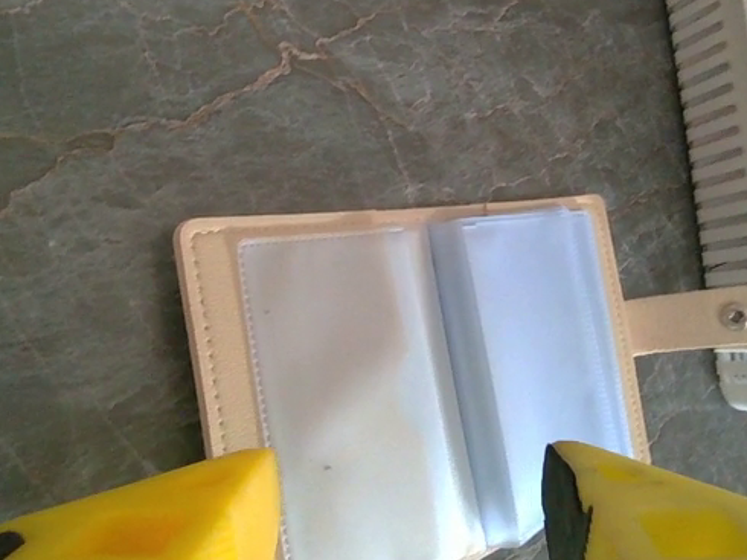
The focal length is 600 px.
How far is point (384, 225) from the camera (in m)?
0.170
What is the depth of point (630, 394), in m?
0.218
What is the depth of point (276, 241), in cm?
14.7
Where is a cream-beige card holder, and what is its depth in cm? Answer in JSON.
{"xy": [410, 351], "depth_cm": 16.7}
